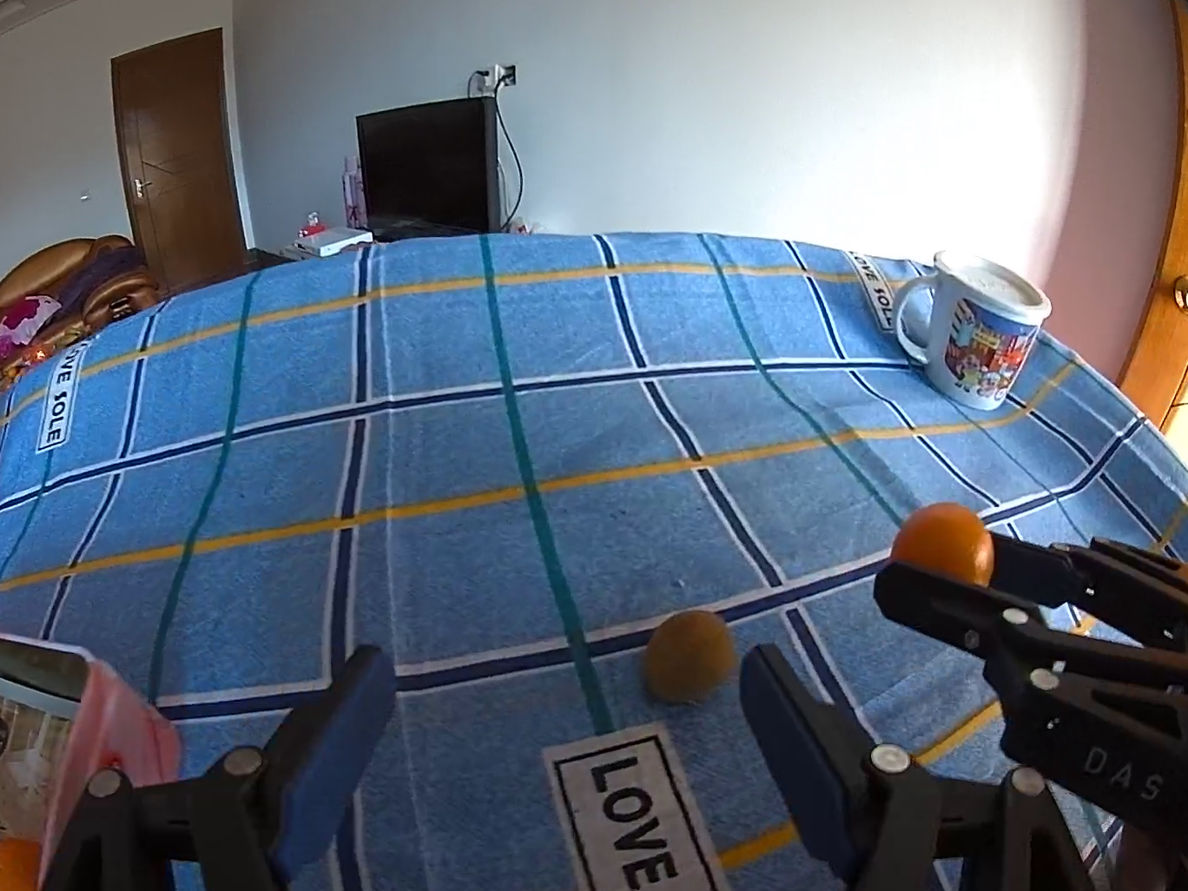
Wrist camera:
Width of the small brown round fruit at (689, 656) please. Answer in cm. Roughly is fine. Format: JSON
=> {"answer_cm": 3}
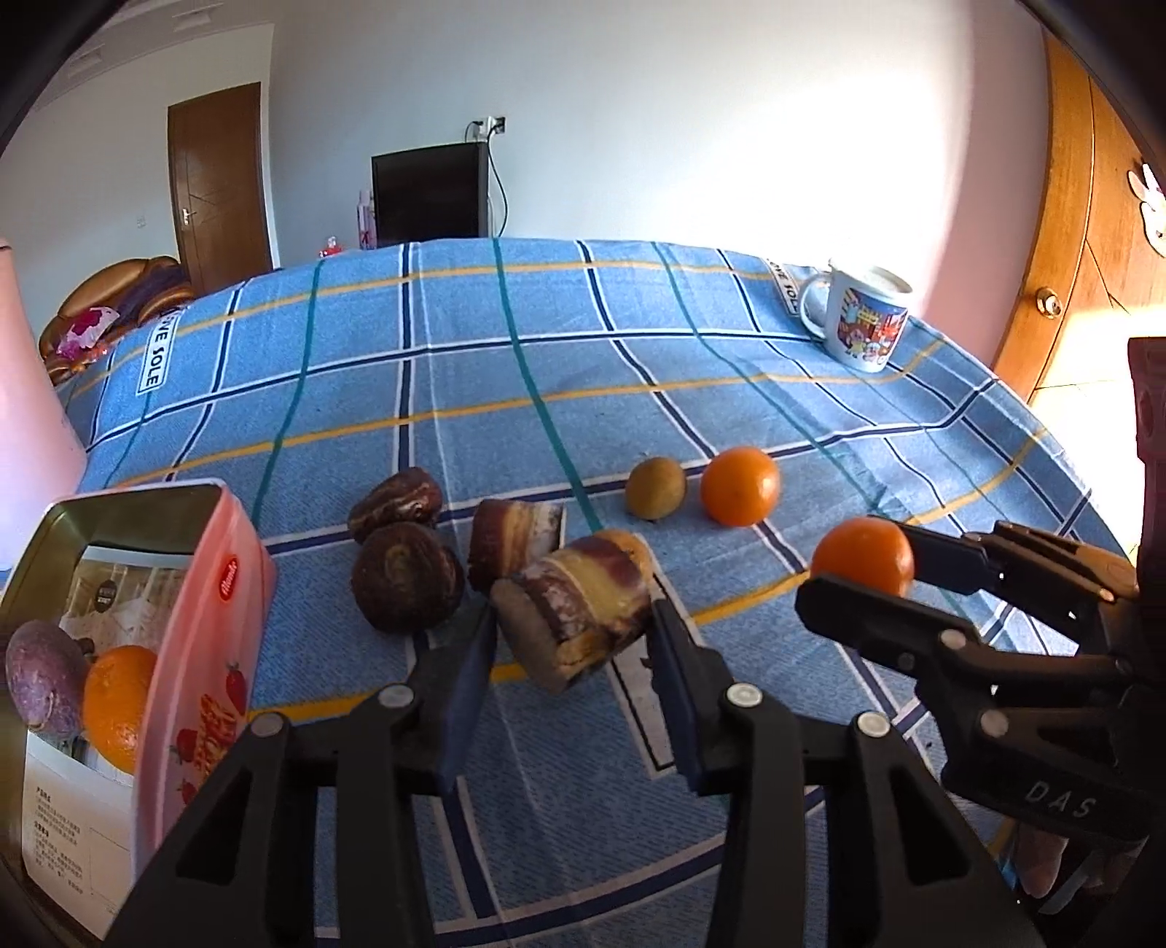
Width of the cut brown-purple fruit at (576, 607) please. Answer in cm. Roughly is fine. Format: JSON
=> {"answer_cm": 4}
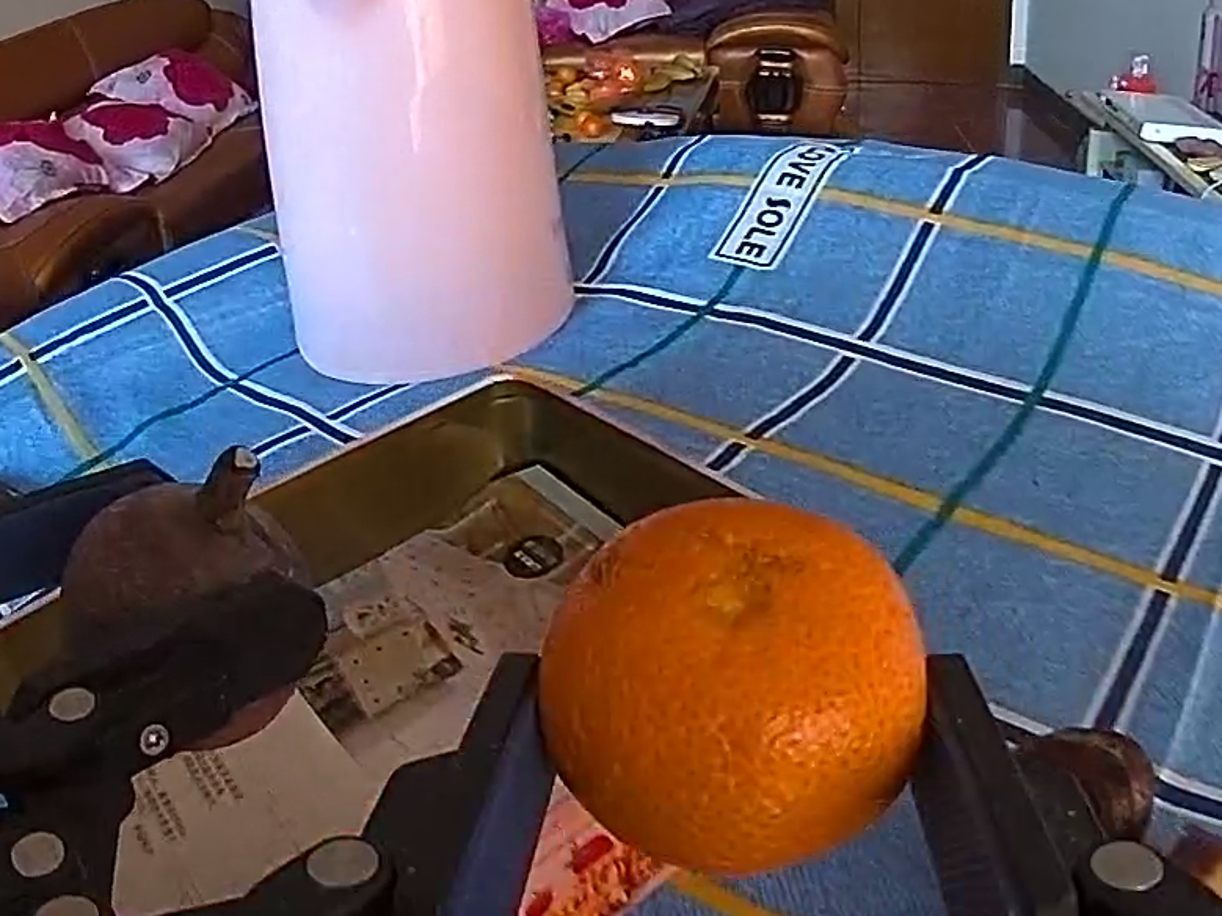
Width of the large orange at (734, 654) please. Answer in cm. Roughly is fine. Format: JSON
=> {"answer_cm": 4}
